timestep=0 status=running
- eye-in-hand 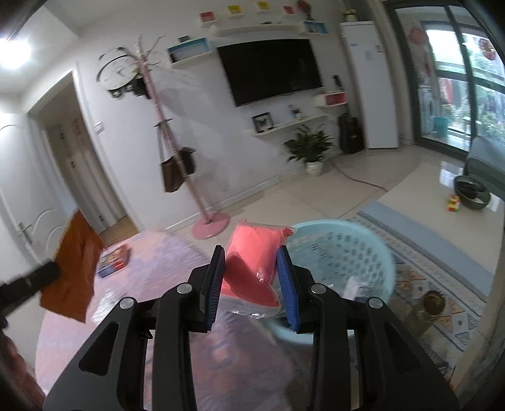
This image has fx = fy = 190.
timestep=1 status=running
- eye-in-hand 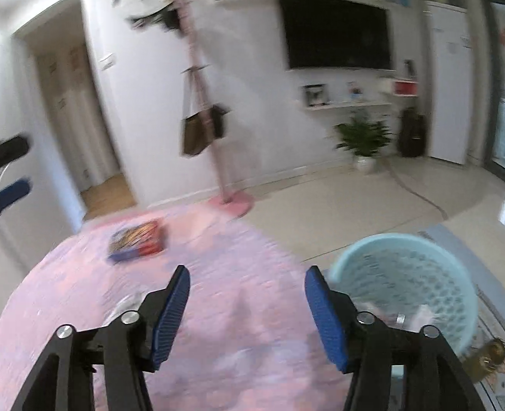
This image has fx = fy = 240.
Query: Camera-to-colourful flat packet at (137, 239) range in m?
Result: 0.315 m.
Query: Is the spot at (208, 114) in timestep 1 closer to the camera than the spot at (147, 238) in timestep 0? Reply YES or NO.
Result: NO.
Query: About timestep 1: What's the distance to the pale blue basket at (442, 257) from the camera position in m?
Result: 0.312 m.
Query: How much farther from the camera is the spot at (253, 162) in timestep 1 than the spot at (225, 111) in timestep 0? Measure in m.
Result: 0.250 m.
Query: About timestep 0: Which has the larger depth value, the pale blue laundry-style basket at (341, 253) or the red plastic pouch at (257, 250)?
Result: The pale blue laundry-style basket.
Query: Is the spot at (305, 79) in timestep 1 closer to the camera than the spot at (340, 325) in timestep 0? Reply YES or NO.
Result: NO.
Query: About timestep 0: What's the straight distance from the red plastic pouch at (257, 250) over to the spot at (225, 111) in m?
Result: 1.720 m.
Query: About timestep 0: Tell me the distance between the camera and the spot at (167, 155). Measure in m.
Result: 1.429 m.
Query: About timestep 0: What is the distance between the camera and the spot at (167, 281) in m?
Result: 0.260 m.
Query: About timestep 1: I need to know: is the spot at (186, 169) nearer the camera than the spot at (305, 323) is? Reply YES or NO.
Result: NO.
